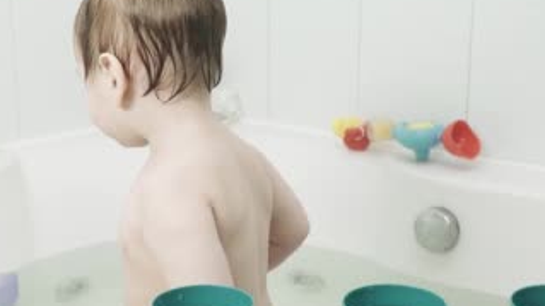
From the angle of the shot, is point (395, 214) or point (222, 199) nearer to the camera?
point (222, 199)

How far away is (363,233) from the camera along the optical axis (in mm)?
1747

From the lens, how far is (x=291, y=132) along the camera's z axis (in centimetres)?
203

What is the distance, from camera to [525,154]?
1696 millimetres

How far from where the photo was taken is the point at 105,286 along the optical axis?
1760 mm

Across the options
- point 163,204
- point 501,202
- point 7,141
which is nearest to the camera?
point 163,204

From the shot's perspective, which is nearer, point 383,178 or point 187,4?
point 187,4

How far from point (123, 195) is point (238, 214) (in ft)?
3.38

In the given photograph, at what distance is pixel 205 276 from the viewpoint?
82 centimetres

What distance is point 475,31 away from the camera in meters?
1.72

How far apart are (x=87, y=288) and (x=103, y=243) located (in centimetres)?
14

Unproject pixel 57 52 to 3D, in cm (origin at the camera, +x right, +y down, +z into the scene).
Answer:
(-48, -23, 197)

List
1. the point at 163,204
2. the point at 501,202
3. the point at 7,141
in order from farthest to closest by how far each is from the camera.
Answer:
the point at 7,141 > the point at 501,202 > the point at 163,204

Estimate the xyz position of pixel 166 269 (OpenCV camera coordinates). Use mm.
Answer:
(-103, 112, 849)

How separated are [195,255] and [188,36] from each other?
0.76 feet

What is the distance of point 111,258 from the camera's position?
1.84 meters

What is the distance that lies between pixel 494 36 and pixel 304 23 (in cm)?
47

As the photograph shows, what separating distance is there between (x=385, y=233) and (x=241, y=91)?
24.3 inches

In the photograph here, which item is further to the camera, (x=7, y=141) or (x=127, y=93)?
(x=7, y=141)

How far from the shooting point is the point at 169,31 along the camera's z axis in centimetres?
90

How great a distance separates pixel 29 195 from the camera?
5.87ft

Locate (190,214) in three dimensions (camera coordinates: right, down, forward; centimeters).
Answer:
(-8, 6, 87)

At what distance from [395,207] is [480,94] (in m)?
0.27
